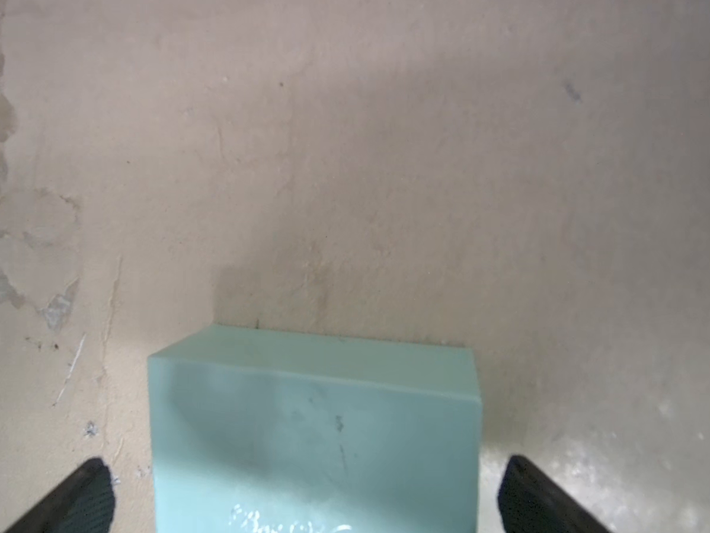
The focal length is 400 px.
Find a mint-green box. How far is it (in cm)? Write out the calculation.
Location: (316, 439)
Edge pixels: (153, 473), (477, 473)
Size in the image = 477 - 153 = 324 px
Physical size ~ 8.1 cm
Depth = focal length * physical size / size in the image = 400 * 8.1 / 324 = 10.0 cm
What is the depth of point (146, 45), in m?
0.154
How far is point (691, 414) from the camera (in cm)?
10.9
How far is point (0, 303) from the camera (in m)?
0.193
